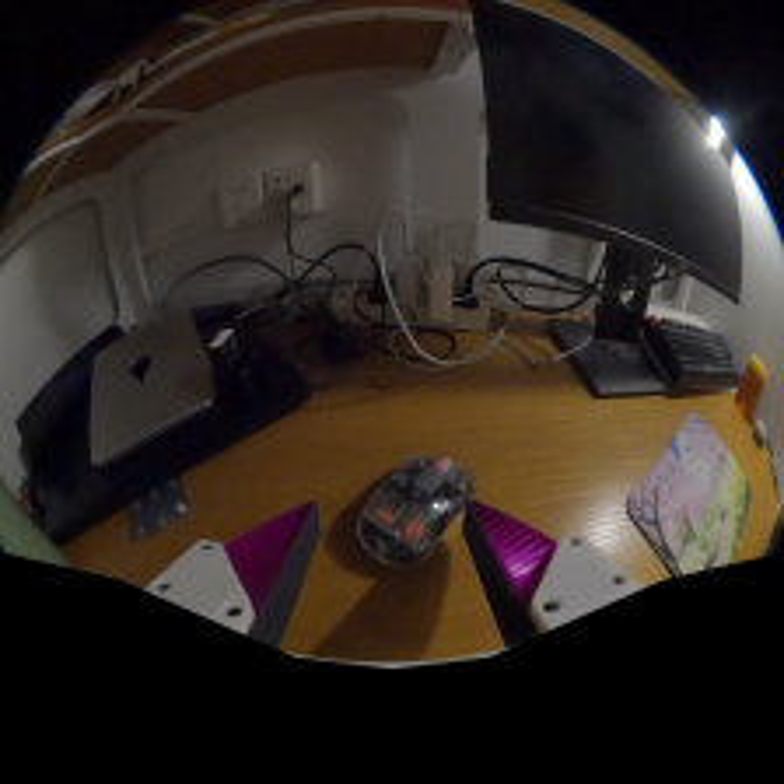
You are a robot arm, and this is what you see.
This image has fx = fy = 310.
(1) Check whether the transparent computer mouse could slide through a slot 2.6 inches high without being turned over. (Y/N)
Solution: Y
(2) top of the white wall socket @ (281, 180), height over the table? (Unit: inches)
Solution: 9.8 inches
